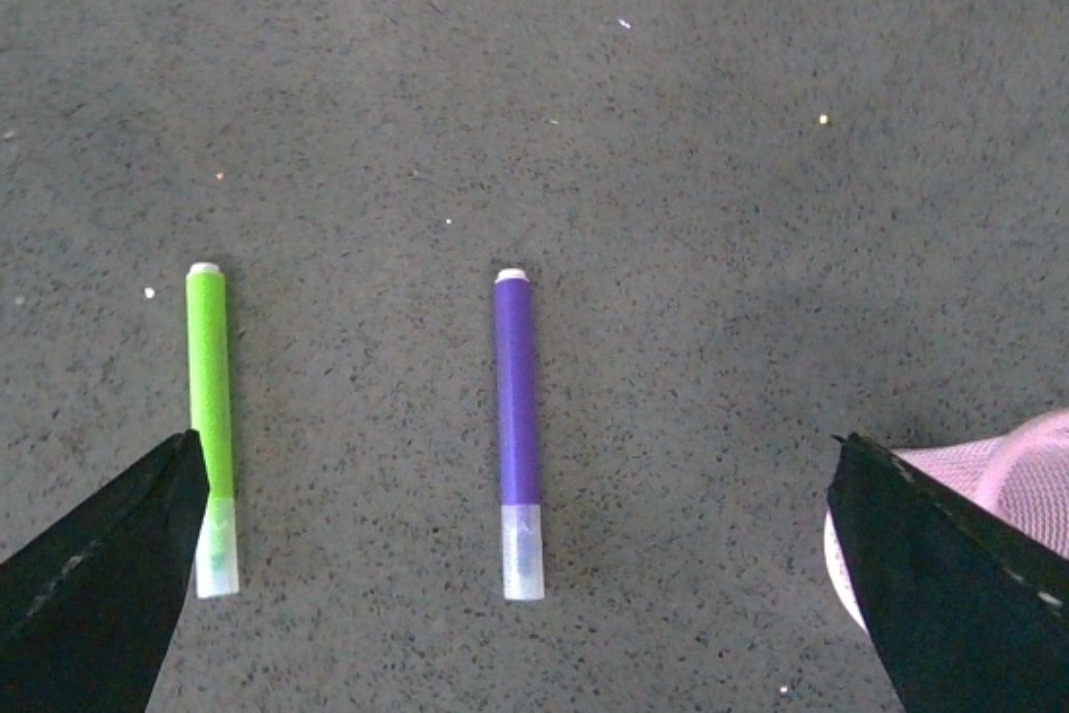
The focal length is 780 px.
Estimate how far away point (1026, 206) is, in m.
0.361
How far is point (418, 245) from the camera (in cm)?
34.6
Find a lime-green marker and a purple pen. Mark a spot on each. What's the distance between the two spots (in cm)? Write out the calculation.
Lime-green marker: at (204, 281), depth ~ 32.5 cm
Purple pen: at (513, 320), depth ~ 32.7 cm
Offset across the image ~ 13.0 cm
Depth offset = 32.7 - 32.5 = 0.2 cm
Straight-line distance = sqrt(offset across the image**2 + depth offset**2) = sqrt(13.0**2 + 0.2**2) = 13.0 cm
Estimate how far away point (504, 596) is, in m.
0.299
